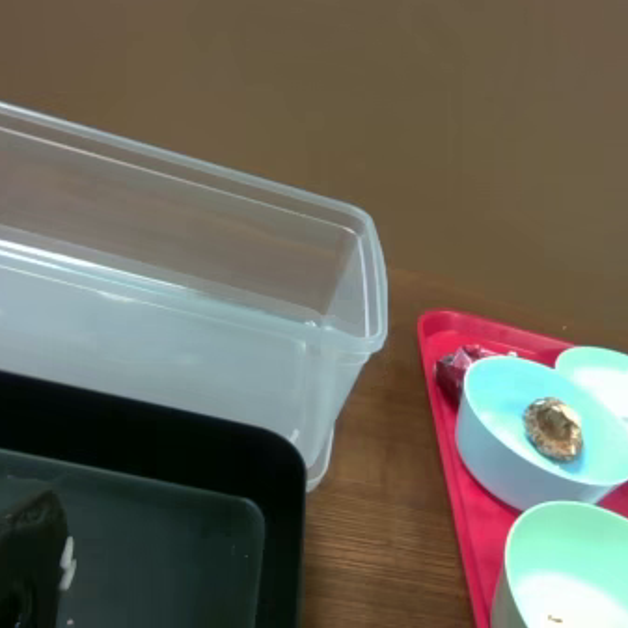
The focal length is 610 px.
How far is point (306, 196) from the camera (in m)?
0.423
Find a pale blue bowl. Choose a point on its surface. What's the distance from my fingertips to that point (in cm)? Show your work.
Where the fingertips would meet: pixel (360, 523), depth: about 9.5 cm
Pale blue bowl: pixel (524, 477), depth: about 34.9 cm
Ahead = object depth - fingertip depth = 34.9 - 9.5 = 25.4 cm
Right of the fingertips: about 9.2 cm
Down from the fingertips: about 6.4 cm
Distance = sqrt(ahead^2 + right^2 + down^2) = sqrt(25.4^2 + 9.2^2 + 6.4^2) = 27.8 cm
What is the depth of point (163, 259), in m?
0.446
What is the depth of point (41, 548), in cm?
8.7
